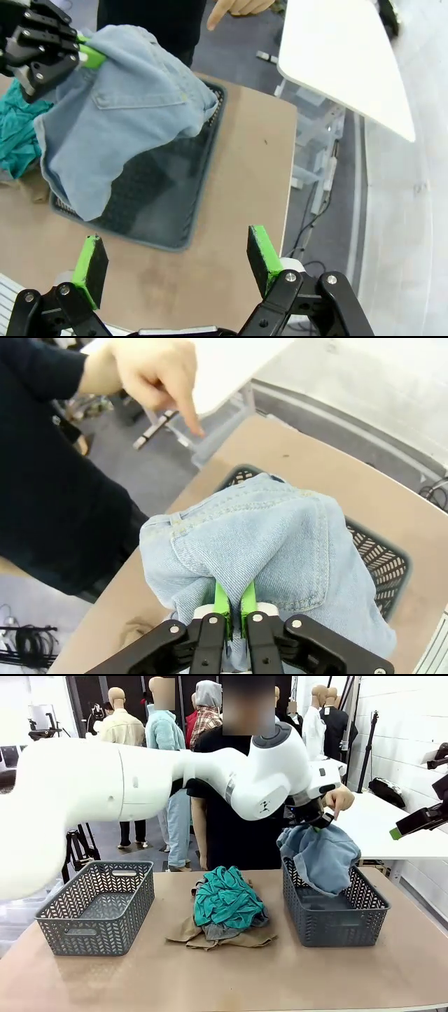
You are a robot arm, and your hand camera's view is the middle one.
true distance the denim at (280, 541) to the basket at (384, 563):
28.5 cm
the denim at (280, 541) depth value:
14.2 cm
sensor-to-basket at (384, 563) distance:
32.4 cm
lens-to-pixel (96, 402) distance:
228.8 cm
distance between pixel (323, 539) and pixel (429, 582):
39.1 cm
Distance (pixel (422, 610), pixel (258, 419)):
54.4 cm
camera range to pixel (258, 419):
57.8 cm
